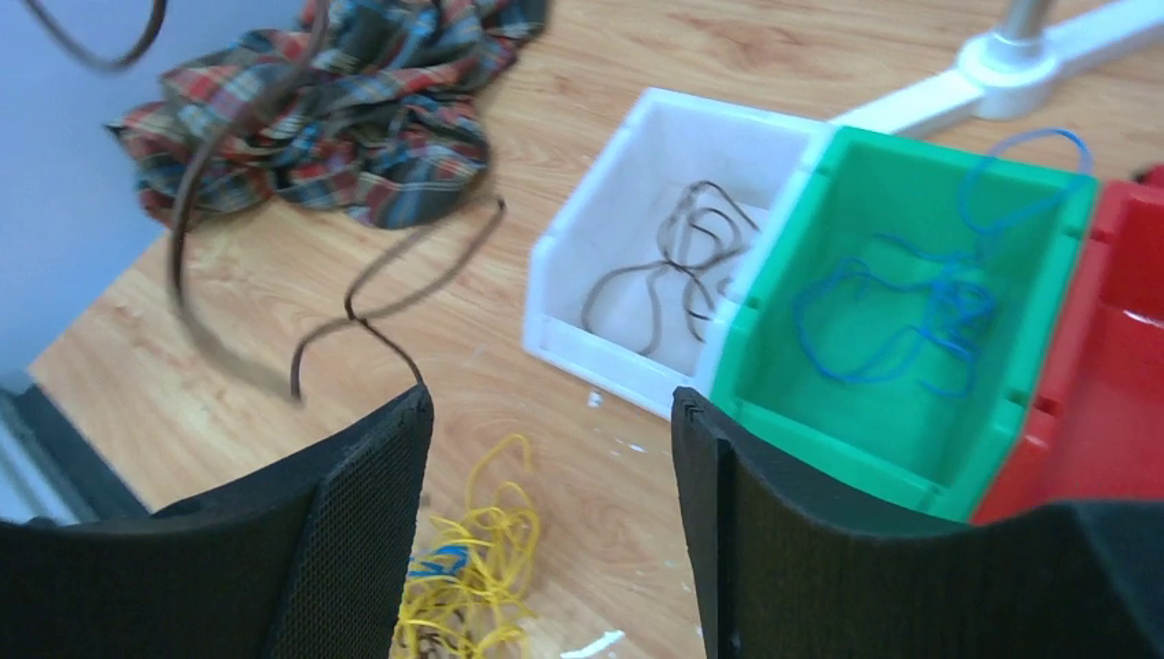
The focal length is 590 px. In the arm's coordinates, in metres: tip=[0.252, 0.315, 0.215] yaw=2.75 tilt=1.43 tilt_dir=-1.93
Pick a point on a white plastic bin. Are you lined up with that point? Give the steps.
White plastic bin: pixel (689, 137)
Where the gripper would land if lowered straight down: (661, 558)
Error right in the image ~ 0.046 m
Error up in the image ~ 0.243 m
Image right, in the arm's axes = (cos(yaw), sin(yaw)) = (cos(2.75), sin(2.75)) = (-0.924, 0.382)
Image up, in the arm's axes = (-sin(yaw), cos(yaw)) = (-0.382, -0.924)
Move = error right * image right + error up * image up = 0.046 * (-0.924, 0.382) + 0.243 * (-0.382, -0.924) = (-0.135, -0.207) m
Goal = tip + move = (0.252, 0.315) + (-0.135, -0.207) = (0.117, 0.108) m
Length of the move = sqrt((-0.135)**2 + (-0.207)**2) = 0.247 m
Lined up (within 0.02 m)? 0.247 >= 0.02, so no
